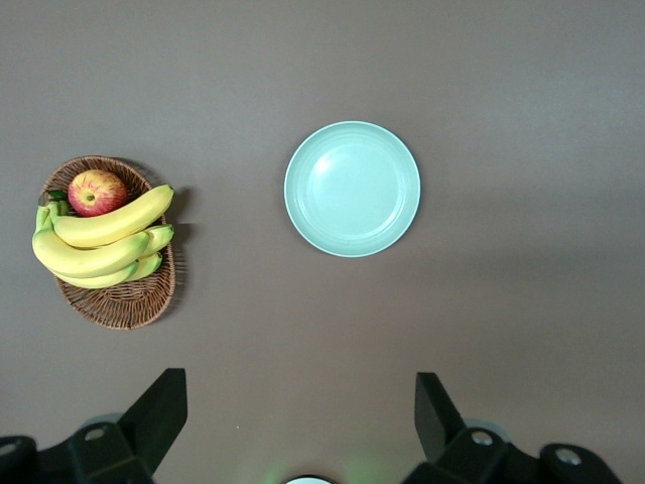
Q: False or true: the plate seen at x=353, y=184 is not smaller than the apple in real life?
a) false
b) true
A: b)
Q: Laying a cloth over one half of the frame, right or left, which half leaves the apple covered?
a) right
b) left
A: b)
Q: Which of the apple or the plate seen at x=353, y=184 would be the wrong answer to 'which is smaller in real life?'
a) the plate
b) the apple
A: a)
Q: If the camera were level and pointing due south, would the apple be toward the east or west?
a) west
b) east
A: b)
